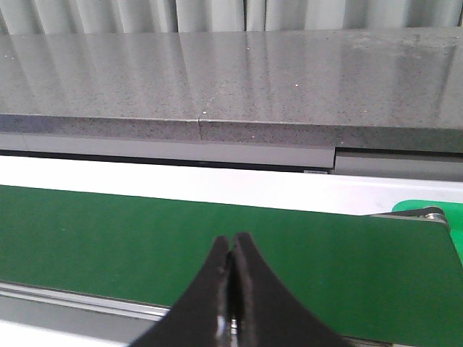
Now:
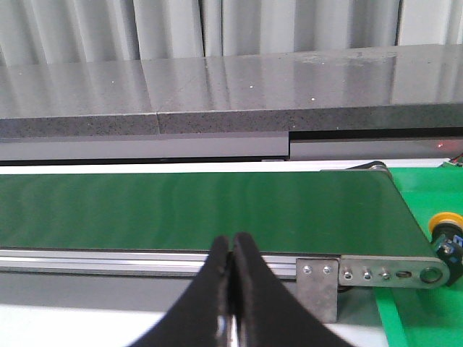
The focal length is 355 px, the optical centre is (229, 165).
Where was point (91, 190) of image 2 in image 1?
[136, 219]
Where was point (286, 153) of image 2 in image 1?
[331, 166]
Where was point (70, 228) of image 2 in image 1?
[119, 270]
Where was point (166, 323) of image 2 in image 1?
on the gripper
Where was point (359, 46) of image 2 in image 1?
[418, 24]
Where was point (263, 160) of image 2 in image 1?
[305, 171]
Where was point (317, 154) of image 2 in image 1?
[364, 169]
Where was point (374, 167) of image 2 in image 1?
[431, 215]
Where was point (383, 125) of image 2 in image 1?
[441, 148]
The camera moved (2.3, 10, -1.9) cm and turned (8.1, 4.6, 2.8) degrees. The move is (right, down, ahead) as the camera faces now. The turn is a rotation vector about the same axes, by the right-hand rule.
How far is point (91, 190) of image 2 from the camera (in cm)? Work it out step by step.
Same point in image 1: (136, 219)
Lens distortion: small
Without the rotation = (136, 219) rotated by (-8.1, -4.6, -2.8) degrees = (105, 279)
Parallax in y = 279 - 190 = 89 px
Pixels from centre = 279 - 165 = 114 px
Depth = (focal length * move down - pixels from centre * move ahead) / parallax = (355 * 10 - 114 * (-1.9)) / 89 = (3550 - (-216.6)) / 89 = 3766.6 / 89 = 42.3 cm
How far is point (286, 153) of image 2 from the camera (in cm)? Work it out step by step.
Same point in image 1: (331, 166)
Lens distortion: small
Without the rotation = (331, 166) rotated by (-8.1, -4.6, -2.8) degrees = (303, 212)
Parallax in y = 212 - 153 = 59 px
Pixels from centre = 212 - 165 = 47 px
Depth = (focal length * move down - pixels from centre * move ahead) / parallax = (355 * 10 - 47 * (-1.9)) / 59 = (3550 - (-89.3)) / 59 = 3639.3 / 59 = 61.7 cm
